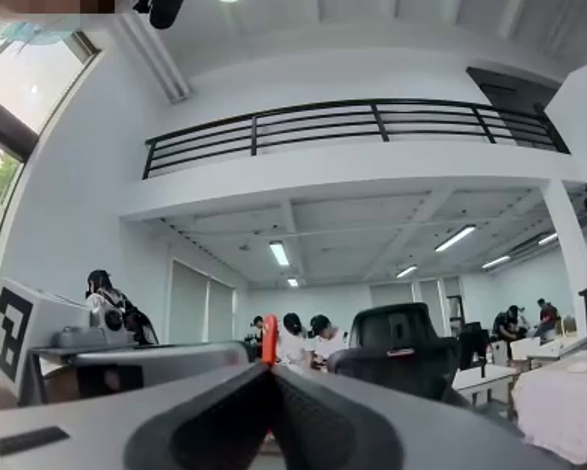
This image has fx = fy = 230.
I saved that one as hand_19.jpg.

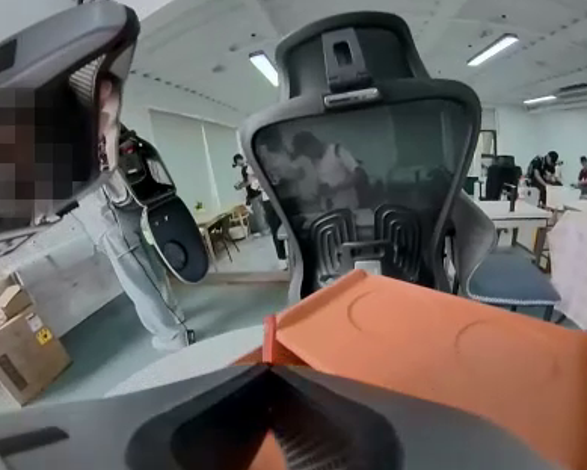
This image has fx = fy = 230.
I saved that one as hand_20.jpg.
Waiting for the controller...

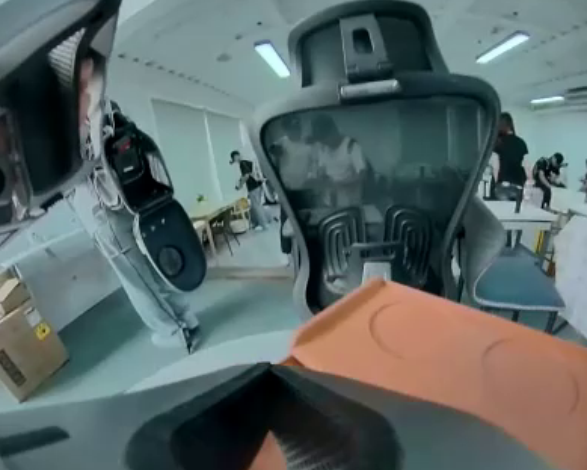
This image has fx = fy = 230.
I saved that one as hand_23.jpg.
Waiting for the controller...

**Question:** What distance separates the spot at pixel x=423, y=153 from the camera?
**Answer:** Approx. 0.41 m.

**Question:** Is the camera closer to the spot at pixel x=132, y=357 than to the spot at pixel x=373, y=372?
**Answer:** No.

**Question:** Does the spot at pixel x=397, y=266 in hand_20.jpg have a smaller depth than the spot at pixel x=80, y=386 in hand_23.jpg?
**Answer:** Yes.

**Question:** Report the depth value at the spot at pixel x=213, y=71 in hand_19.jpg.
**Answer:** Approx. 3.28 m.

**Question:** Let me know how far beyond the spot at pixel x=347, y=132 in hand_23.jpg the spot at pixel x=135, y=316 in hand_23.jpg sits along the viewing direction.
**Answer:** Approx. 1.27 m.

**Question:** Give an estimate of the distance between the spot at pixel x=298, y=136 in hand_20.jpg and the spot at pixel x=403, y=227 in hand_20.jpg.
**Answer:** Approx. 0.34 m.

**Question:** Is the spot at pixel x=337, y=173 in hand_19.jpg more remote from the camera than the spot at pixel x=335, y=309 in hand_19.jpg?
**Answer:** No.

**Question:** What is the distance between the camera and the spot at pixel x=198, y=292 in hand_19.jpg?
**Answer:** Approx. 4.15 m.

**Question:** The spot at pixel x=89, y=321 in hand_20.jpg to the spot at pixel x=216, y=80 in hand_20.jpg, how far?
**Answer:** Approx. 3.80 m.

